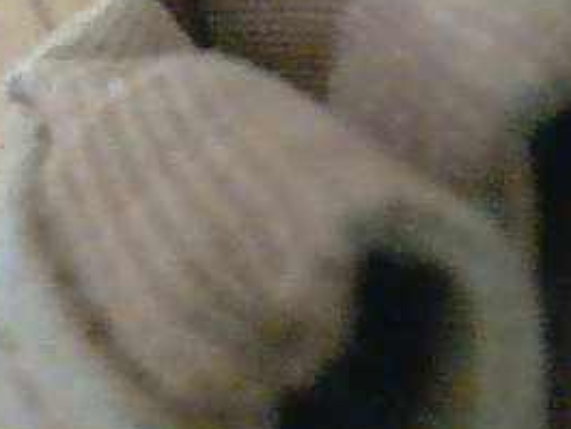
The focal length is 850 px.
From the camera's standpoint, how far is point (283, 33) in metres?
0.080

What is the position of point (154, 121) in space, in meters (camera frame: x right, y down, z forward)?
(-0.009, -0.007, 0.061)

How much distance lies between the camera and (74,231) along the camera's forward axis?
58 mm

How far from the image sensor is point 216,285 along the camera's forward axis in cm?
5.1

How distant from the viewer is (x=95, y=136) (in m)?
0.062

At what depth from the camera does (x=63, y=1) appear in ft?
0.712

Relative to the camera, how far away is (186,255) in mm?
53

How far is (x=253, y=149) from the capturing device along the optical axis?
0.057 m

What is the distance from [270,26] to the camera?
0.264 feet

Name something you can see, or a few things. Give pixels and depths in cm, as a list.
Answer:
- trousers [220, 218]: 5.4 cm
